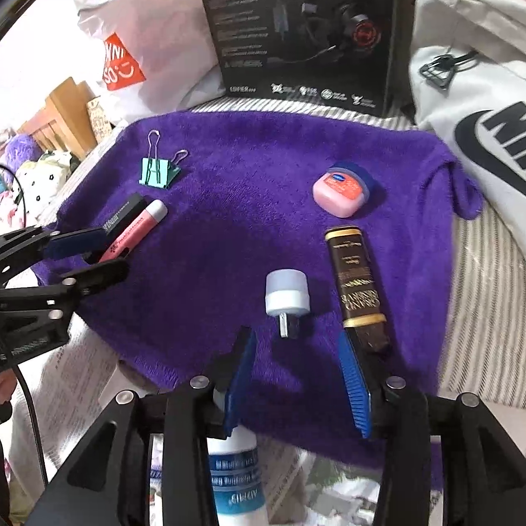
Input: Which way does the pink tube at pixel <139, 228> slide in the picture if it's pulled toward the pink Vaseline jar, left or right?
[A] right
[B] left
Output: A
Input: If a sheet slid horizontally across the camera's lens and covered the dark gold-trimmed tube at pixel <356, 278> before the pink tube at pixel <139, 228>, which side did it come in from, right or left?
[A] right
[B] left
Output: A
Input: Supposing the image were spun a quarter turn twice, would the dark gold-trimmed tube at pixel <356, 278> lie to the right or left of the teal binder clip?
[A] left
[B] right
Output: A
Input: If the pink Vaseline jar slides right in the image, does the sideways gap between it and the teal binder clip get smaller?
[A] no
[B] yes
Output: A
